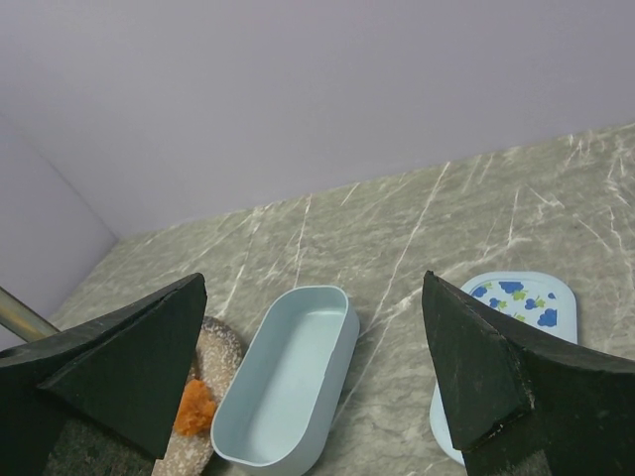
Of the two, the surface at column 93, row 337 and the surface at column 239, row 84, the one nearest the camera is the surface at column 93, row 337.
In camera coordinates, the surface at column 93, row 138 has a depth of 767mm.
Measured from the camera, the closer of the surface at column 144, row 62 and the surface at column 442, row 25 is the surface at column 442, row 25.
